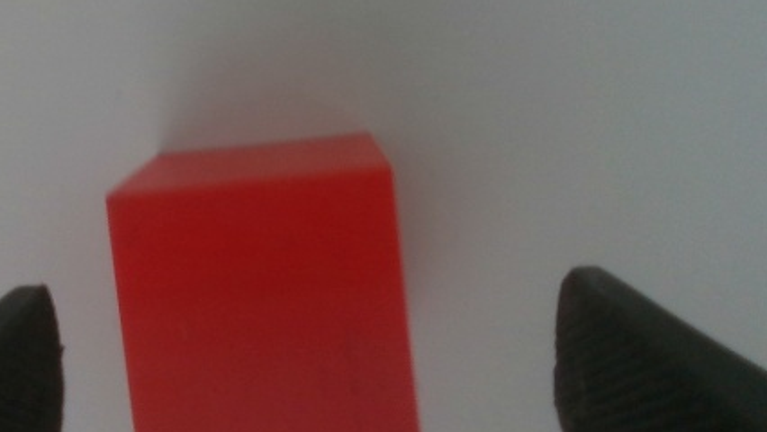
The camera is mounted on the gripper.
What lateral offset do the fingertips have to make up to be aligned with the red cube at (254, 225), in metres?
0.011m to the left
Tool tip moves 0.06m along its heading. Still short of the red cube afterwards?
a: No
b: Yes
a
